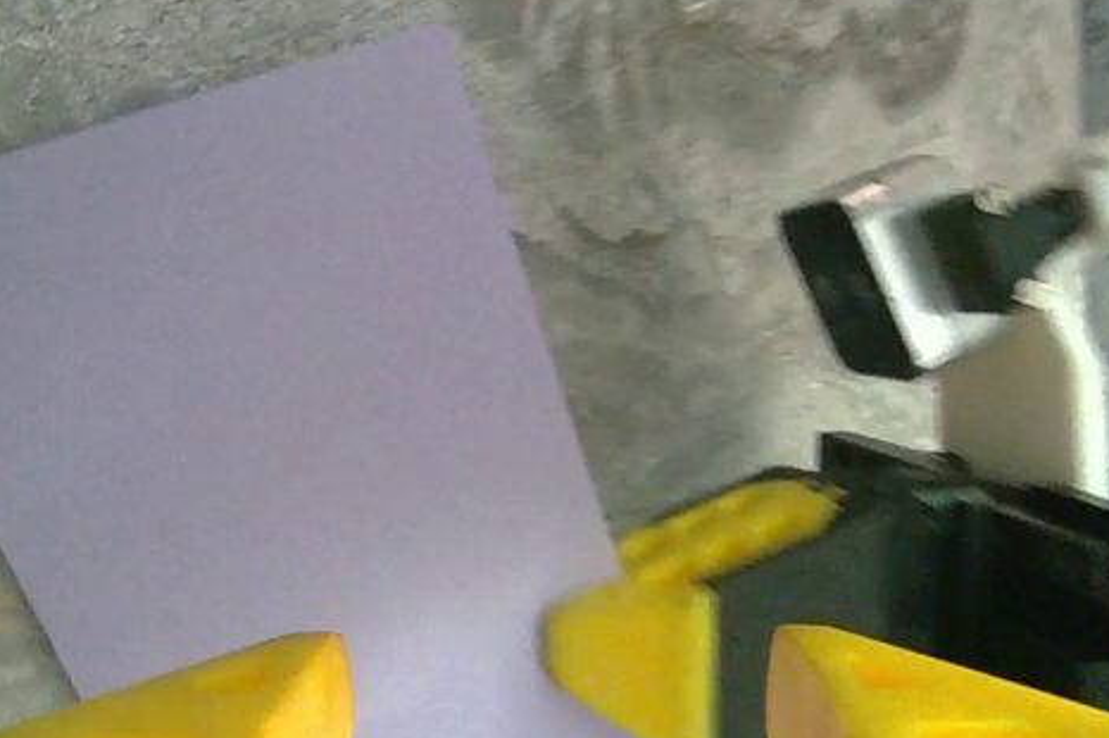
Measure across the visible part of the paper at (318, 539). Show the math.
Actual size ≈ 10.3 cm
Opposite edges: (46, 630), (579, 453)
Apparent size = sqrt((579 - 46)^2 + (630 - 453)^2) = 562 px
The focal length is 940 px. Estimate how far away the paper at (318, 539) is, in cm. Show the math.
Distance from the camera = focal length * actual size / apparent size = 940 * 10.3 / 562 = 17.2 cm
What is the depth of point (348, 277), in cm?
17.5
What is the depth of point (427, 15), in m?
0.194
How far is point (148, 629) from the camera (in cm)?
16.0
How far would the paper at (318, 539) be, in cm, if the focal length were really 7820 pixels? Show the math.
Distance from the camera = focal length * actual size / apparent size = 7820 * 10.3 / 562 = 143.3 cm
